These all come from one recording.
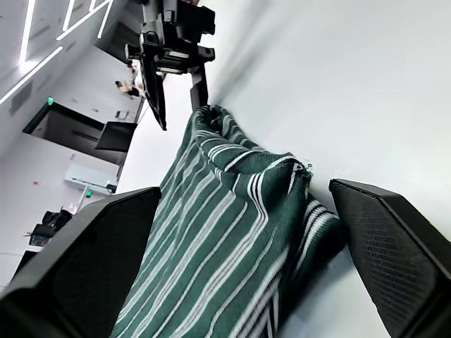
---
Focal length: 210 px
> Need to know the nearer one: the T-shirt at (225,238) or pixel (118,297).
pixel (118,297)
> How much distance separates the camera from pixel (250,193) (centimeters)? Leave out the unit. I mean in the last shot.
13.6
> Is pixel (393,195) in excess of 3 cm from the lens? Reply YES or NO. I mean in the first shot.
YES.
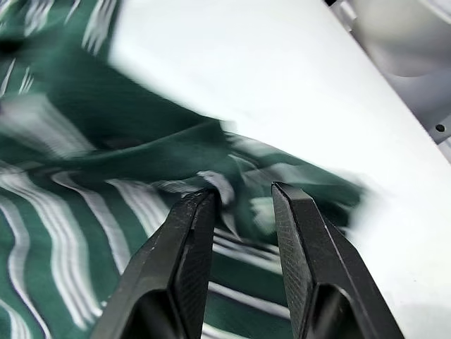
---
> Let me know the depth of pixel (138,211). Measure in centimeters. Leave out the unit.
10.8
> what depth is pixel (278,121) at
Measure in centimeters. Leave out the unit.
15.0
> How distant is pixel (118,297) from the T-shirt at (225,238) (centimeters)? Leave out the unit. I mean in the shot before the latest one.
9.0
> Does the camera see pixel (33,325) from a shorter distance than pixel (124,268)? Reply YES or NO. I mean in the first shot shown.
YES.
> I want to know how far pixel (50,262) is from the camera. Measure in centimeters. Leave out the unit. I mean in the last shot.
11.2
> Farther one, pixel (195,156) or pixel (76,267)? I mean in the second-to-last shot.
pixel (195,156)
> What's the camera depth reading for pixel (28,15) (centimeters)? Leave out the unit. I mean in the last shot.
16.5
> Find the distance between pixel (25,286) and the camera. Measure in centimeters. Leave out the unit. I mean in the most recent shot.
11.0
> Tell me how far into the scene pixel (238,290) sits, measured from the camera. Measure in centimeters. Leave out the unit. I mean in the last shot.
9.9
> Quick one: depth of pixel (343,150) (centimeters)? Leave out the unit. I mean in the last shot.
14.3
